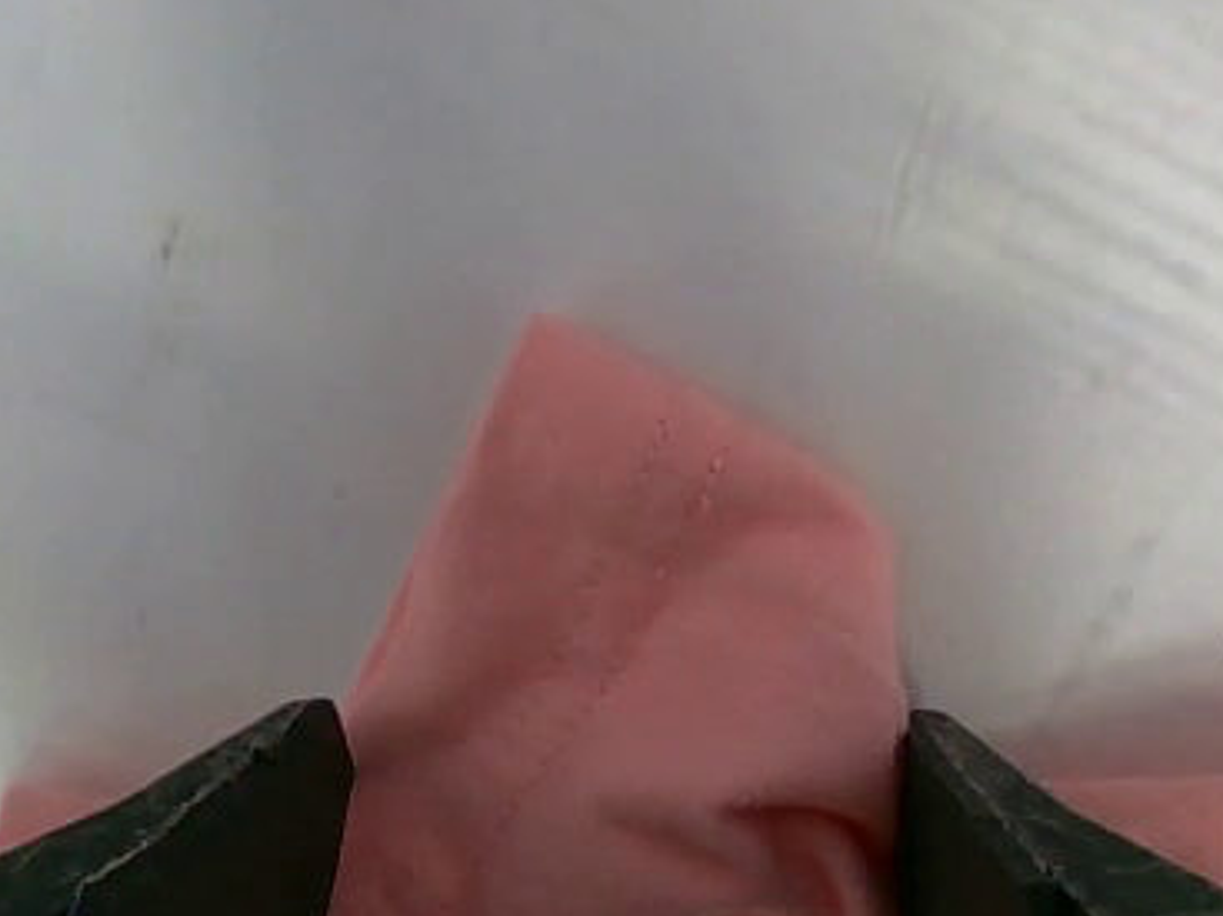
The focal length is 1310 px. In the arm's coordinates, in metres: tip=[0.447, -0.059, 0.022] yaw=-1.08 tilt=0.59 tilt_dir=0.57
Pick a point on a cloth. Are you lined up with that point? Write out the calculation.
Cloth: pixel (624, 711)
Spot straight below the gripper: (608, 738)
Error right in the image ≈ 0.001 m
Error up in the image ≈ 0.003 m
Image right, in the arm's axes = (cos(yaw), sin(yaw)) = (cos(-1.08), sin(-1.08)) = (0.471, -0.882)
Image up, in the arm's axes = (-sin(yaw), cos(yaw)) = (0.882, 0.471)
Move = error right × image right + error up × image up = 0.001 × (0.471, -0.882) + 0.003 × (0.882, 0.471) = (0.003, 0.001) m
Goal = tip + move = (0.447, -0.059) + (0.003, 0.001) = (0.450, -0.058) m
Distance to move = √(0.003² + 0.001²) = 0.003 m
Lined up (within 0.02 m)? 0.003 < 0.02, so yes
